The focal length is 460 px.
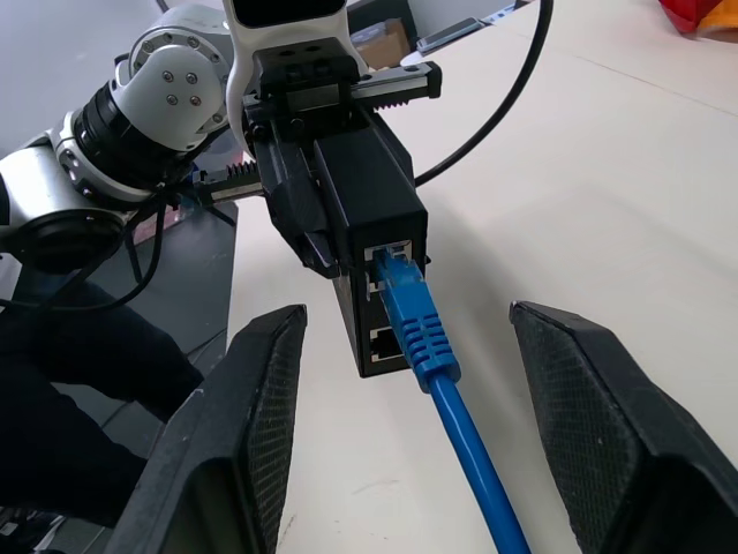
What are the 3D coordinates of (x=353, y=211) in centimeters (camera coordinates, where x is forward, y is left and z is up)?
(11.2, 0.2, 1.6)

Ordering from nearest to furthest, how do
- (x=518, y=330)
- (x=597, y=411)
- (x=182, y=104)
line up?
1. (x=597, y=411)
2. (x=518, y=330)
3. (x=182, y=104)

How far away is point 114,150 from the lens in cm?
24.8

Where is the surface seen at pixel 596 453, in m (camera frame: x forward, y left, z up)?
(0.065, -0.034, -0.025)

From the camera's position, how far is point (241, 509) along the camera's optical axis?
0.060 meters

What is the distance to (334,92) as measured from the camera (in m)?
0.154

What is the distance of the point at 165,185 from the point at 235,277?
0.095 metres

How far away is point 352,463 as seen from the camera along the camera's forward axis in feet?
0.718

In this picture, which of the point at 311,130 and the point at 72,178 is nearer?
the point at 311,130

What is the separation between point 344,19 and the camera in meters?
0.162

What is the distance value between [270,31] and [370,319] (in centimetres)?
10.8

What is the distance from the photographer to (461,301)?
26.9 cm

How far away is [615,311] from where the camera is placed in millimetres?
226

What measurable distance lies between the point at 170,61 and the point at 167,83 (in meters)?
0.011

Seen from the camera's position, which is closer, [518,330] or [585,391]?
[585,391]

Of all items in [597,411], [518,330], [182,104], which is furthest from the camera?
[182,104]

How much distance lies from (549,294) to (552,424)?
0.184 meters

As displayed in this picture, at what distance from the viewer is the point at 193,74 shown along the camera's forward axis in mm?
219

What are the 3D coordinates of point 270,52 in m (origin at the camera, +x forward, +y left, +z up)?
(0.160, 0.033, 0.079)

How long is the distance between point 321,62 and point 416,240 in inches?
3.07

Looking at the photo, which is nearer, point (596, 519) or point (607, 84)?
point (596, 519)

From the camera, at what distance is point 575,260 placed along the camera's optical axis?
0.260m

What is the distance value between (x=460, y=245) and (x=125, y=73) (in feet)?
0.713
